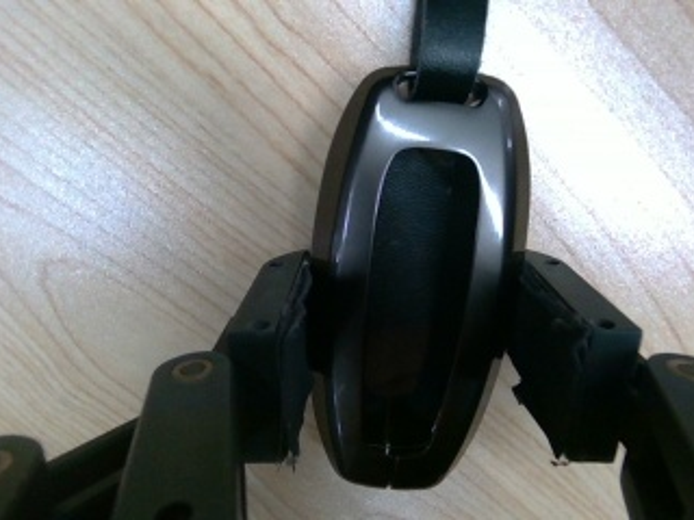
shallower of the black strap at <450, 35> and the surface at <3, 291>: black strap at <450, 35>
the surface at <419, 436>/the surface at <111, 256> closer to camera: surface at <419, 436>
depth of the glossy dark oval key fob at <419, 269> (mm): 78
